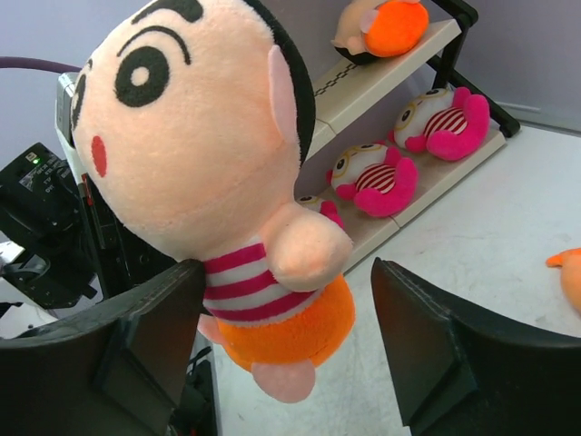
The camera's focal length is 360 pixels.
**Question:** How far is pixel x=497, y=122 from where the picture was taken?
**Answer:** It's about 60.9 cm away.

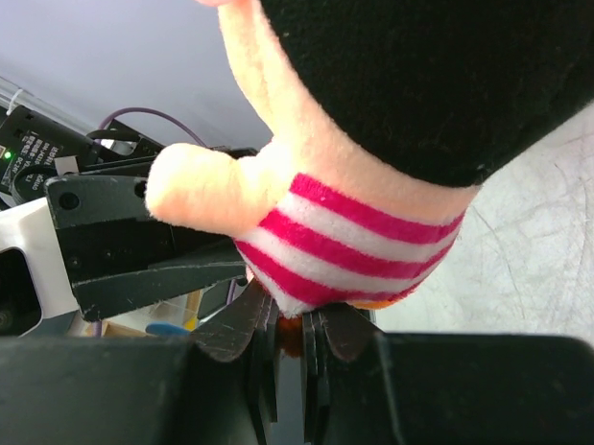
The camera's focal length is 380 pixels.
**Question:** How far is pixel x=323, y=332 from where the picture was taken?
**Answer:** It's about 8.0 cm away.

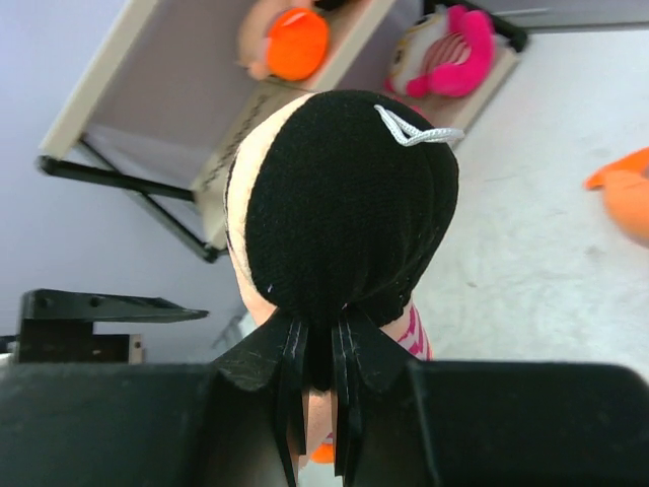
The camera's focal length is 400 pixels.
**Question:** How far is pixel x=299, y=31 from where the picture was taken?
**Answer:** It's about 46.2 cm away.

